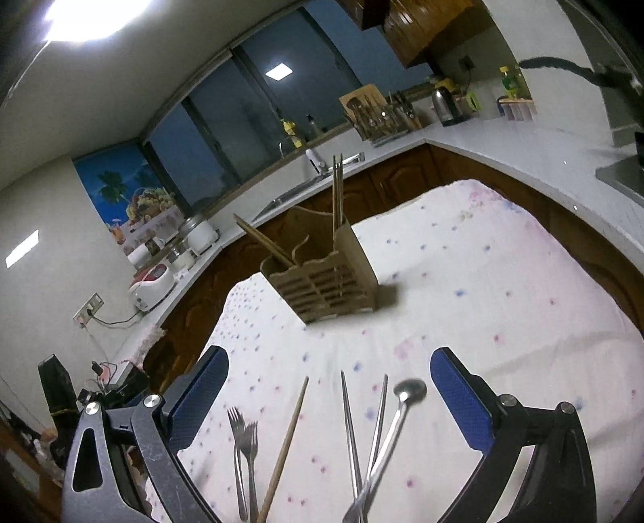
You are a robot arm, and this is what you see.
In three-dimensional space, how far apart are the point at x=396, y=67 and the point at x=342, y=264?
(1) 1.25 meters
(2) 0.51 meters
(3) 0.79 meters
(4) 1.96 meters
-> 4
So how far away from us is the point at x=306, y=298 in this picture?
(1) 3.94 meters
(2) 1.85 meters
(3) 0.87 meters
(4) 0.41 meters
-> 4
Need the farther of the point at x=342, y=264 and the point at x=444, y=444 from the camera.
(1) the point at x=444, y=444
(2) the point at x=342, y=264
-> 2
Camera distance of the point at x=168, y=417?
(1) 0.06 meters
(2) 0.12 meters
-> 1
Given the point at x=396, y=67 and the point at x=208, y=463, return the one farther from the camera.
(1) the point at x=396, y=67
(2) the point at x=208, y=463
-> 1
Give the depth of the point at x=346, y=199 relative to the camera.
(1) 6.22 meters
(2) 2.90 meters
(3) 1.35 meters
-> 3
